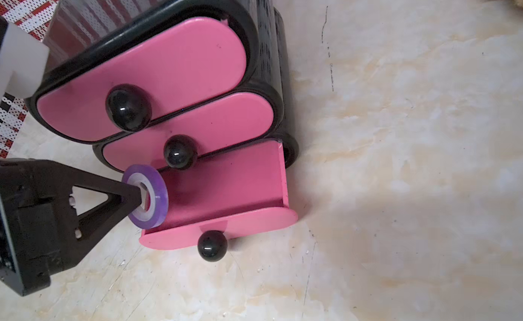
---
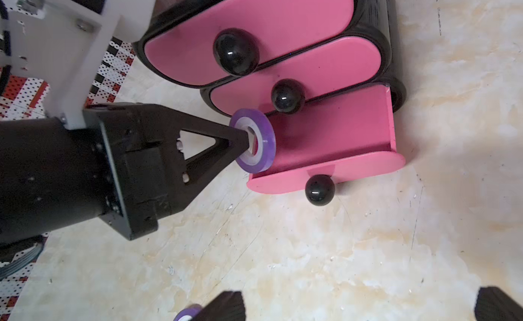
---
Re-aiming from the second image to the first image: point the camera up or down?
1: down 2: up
2
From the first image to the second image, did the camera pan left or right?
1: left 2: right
1
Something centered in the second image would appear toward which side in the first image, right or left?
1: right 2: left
2
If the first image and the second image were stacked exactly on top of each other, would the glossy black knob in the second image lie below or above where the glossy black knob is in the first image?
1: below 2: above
2
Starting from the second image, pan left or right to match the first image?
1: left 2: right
2
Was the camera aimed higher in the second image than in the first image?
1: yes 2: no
2
